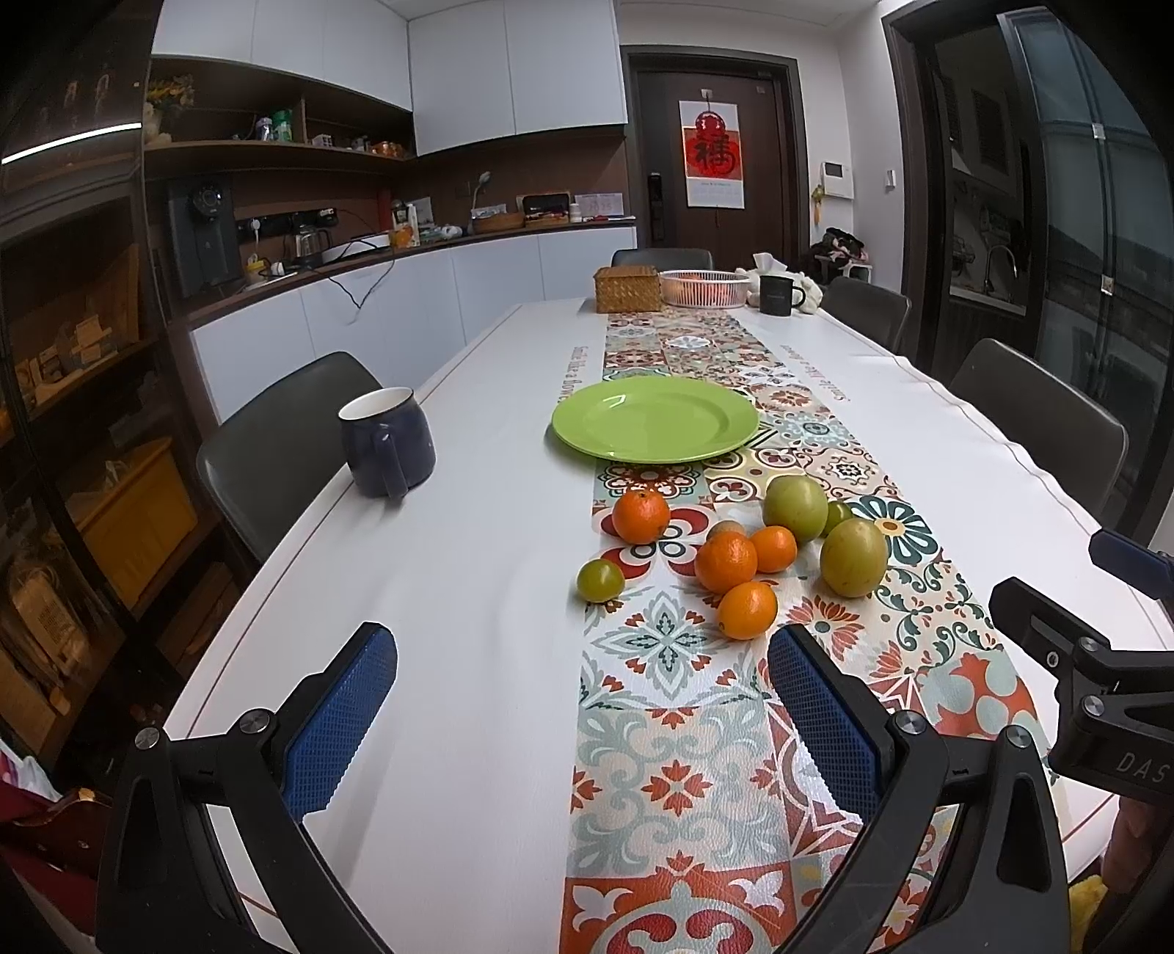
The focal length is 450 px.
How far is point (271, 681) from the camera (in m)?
0.235
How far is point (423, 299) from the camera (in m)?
1.612
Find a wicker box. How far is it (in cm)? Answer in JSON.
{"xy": [621, 286], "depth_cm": 99.4}
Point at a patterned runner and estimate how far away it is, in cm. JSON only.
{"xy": [706, 826], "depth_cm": 15.8}
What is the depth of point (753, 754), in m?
0.185
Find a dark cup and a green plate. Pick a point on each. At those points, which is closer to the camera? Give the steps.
Dark cup: pixel (389, 448), depth: about 36.4 cm
Green plate: pixel (650, 419), depth: about 49.1 cm
Comparison: 36.4 < 49.1
Answer: dark cup
